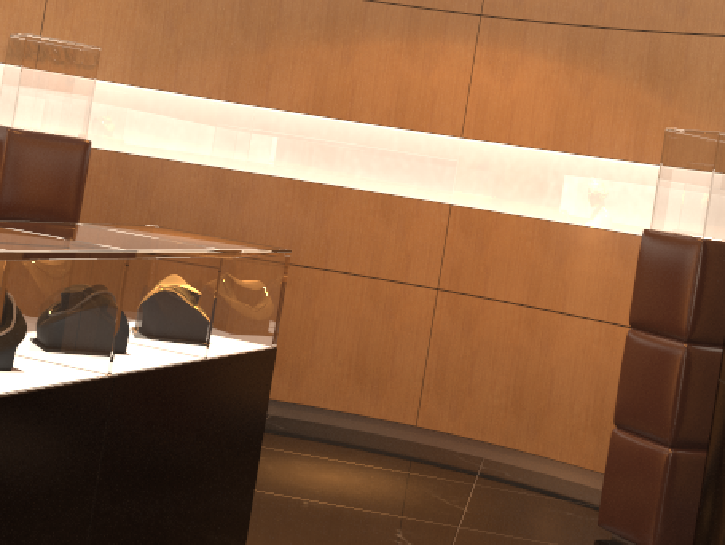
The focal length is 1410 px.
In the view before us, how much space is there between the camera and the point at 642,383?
6.70 metres

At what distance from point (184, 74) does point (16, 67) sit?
1.26 m

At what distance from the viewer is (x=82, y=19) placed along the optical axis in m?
8.36

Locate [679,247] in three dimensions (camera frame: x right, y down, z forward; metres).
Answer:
(1.49, -0.11, 6.56)

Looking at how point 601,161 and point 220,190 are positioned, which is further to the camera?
point 220,190

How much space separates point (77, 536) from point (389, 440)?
4.43 m

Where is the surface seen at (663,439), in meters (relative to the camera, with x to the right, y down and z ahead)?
(1.40, 0.77, 6.55)

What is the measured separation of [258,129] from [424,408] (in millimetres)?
1962

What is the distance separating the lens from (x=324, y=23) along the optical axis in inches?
338

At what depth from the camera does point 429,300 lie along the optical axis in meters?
8.50

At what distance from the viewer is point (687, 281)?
649cm

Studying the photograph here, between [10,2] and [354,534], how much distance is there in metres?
3.87

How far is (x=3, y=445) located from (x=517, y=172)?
196 inches

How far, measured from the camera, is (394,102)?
336 inches

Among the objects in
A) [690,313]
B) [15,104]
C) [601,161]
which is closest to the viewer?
[690,313]

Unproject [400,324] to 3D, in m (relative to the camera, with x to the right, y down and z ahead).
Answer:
(0.23, 0.31, 8.57)

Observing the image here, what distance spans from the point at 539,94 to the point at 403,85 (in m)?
0.85

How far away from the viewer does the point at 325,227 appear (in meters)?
8.65

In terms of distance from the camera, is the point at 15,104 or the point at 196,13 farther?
the point at 196,13

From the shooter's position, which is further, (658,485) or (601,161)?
(601,161)

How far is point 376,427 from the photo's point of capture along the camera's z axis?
8.68 meters

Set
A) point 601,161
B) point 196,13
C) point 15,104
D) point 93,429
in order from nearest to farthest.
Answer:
point 93,429, point 15,104, point 601,161, point 196,13

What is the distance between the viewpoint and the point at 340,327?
341 inches
